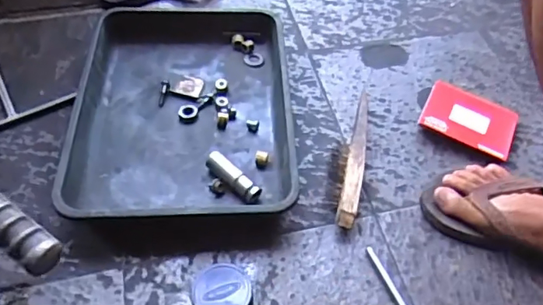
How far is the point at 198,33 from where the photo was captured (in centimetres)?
77.4

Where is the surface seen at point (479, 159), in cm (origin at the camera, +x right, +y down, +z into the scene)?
(27.5, 0.8, 66.9)

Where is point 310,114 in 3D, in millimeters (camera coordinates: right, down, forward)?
(54, -53, 710)

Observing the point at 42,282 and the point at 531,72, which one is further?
the point at 531,72

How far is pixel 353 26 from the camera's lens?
32.73 inches

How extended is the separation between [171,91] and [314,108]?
0.672 ft

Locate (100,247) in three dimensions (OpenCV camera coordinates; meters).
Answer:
(-0.194, 0.107, 0.591)

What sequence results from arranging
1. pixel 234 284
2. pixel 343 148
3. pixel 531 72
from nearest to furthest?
pixel 234 284, pixel 343 148, pixel 531 72

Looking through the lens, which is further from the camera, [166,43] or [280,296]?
[166,43]

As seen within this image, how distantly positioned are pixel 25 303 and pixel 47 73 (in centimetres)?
34.8

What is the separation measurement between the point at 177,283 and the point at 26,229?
39.0 centimetres

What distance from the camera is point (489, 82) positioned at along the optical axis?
0.76m

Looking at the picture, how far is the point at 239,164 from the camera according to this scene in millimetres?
657

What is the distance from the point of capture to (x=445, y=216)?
0.60m

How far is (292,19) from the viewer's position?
0.84m

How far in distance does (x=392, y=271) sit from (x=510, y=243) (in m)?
0.14

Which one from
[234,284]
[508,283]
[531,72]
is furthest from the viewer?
[531,72]

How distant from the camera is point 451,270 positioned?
58.2cm

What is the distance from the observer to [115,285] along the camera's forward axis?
56.3cm

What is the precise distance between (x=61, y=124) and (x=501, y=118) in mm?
600

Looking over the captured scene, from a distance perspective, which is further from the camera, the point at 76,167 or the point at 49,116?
the point at 49,116

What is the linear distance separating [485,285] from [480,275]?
0.01 m

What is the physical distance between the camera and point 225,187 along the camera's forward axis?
24.62 inches
